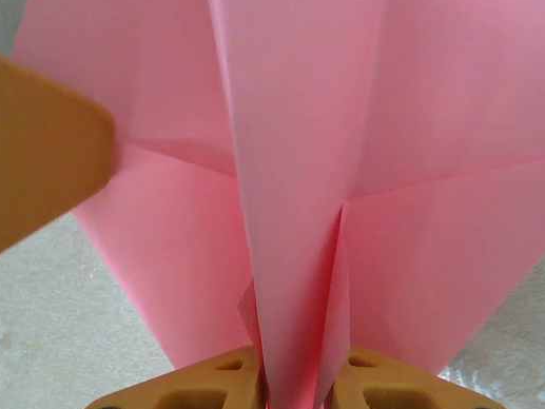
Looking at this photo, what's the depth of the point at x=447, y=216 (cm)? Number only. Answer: 8.9
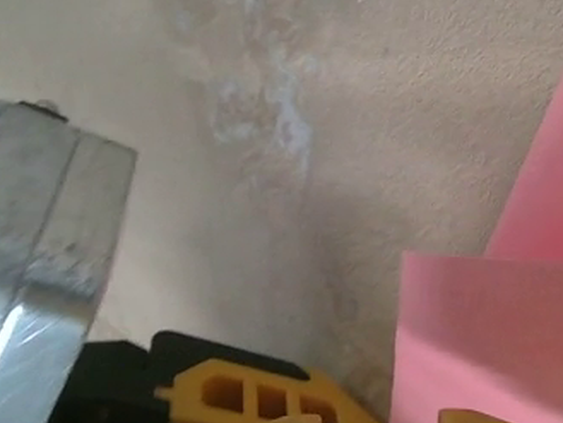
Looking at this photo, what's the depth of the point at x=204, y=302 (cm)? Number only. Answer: 22.1
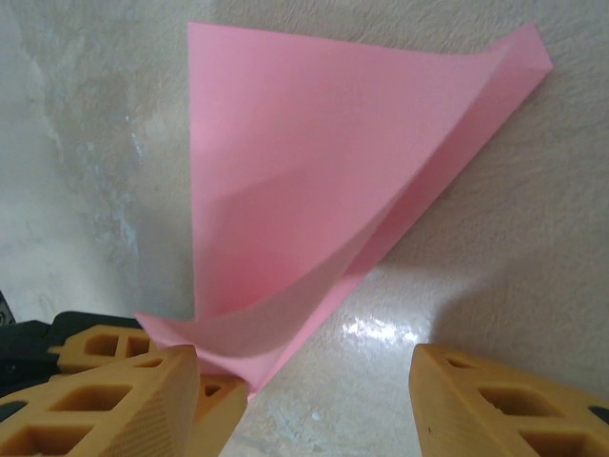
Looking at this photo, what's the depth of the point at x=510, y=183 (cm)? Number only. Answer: 7.6
